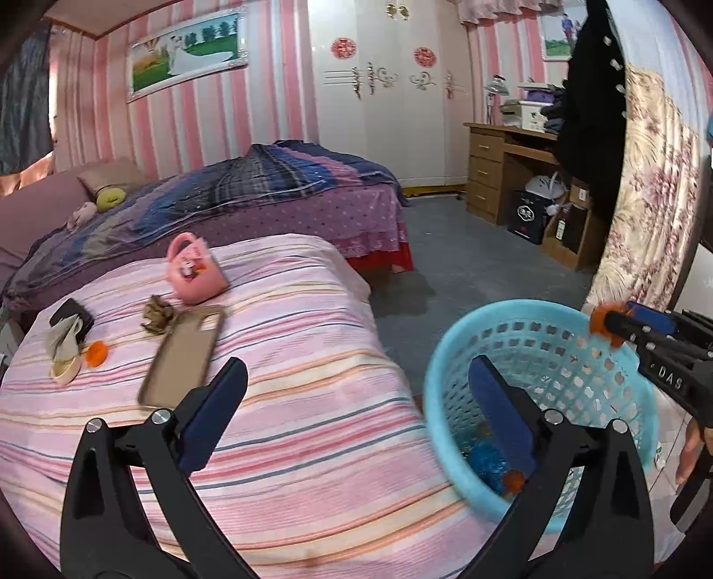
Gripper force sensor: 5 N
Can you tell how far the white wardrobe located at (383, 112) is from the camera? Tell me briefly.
Somewhere near 2.003 m.

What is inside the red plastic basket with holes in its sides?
The basket is light blue rather than red, and it holds a shiny blue crumpled item and something orange.

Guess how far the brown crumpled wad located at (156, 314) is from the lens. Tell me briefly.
The brown crumpled wad located at (156, 314) sits about 0.276 m away.

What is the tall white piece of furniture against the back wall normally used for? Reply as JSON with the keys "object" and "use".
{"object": "wardrobe", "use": "storing clothes"}

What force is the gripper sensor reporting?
The gripper force sensor is reporting 5 N.

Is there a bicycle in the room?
No, there isn't.

